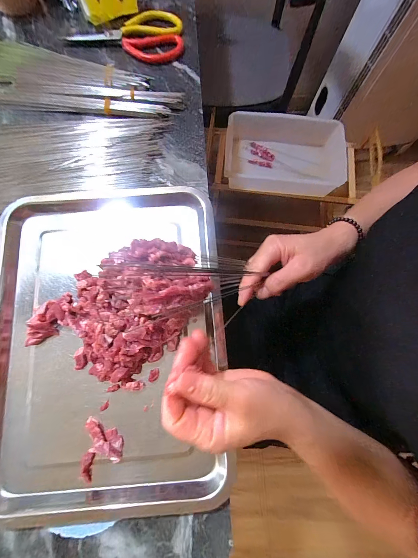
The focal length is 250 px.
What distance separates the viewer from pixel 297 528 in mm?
969

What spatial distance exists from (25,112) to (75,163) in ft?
0.499

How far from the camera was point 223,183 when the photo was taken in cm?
76.0

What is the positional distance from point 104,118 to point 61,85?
113mm

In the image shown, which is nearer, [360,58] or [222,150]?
[222,150]

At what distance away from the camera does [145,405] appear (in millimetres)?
294

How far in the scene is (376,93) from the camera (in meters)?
0.955

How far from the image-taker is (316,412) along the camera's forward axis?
24.5 centimetres

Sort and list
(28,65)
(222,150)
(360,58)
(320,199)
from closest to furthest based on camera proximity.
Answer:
(28,65) → (222,150) → (320,199) → (360,58)

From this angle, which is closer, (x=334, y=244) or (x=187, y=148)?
(x=334, y=244)

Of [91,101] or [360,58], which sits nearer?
[91,101]

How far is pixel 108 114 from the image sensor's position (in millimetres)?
395

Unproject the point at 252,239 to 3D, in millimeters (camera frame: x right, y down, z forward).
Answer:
(181, -167, 1065)

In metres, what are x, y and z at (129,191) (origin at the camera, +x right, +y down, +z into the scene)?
(-0.117, -0.128, 0.360)

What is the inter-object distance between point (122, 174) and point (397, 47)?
39.58 inches

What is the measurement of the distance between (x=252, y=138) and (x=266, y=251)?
65.7cm

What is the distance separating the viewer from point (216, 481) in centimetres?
27.1

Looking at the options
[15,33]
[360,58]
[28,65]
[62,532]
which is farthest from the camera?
[360,58]

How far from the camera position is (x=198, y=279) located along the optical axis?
26.1 centimetres

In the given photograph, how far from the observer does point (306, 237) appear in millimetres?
306

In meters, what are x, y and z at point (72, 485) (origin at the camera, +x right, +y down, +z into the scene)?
(-0.157, 0.237, 0.267)

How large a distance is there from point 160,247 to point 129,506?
0.279m

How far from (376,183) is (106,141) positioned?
2.512 ft
